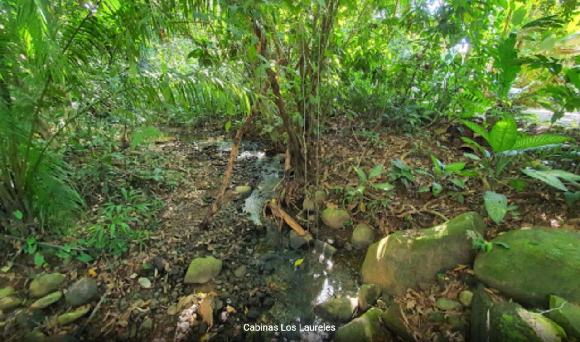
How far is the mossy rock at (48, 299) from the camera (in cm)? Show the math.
Edges: (31, 308), (62, 293)
Real span ~ 22.7 cm
Span in pixels = sqrt((62 - 31)**2 + (308 - 293)**2) = 34 px
Focal length ~ 260 px
Distance = focal length * real span / span in pixels = 260 * 22.7 / 34 = 173.6 cm
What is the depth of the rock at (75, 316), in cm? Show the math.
Edges: (56, 322), (90, 309)
Real span ~ 23.2 cm
Span in pixels = sqrt((90 - 56)**2 + (322 - 309)**2) = 36 px
Distance = focal length * real span / span in pixels = 260 * 23.2 / 36 = 167.6 cm
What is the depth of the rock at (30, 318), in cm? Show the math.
Edges: (15, 316), (44, 319)
Real span ~ 18.3 cm
Span in pixels = sqrt((44 - 15)**2 + (319 - 316)**2) = 29 px
Distance = focal length * real span / span in pixels = 260 * 18.3 / 29 = 164.1 cm
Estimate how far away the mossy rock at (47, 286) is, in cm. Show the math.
Edges: (28, 291), (65, 276)
Real span ~ 27.8 cm
Span in pixels = sqrt((65 - 28)**2 + (291 - 276)**2) = 40 px
Distance = focal length * real span / span in pixels = 260 * 27.8 / 40 = 180.7 cm
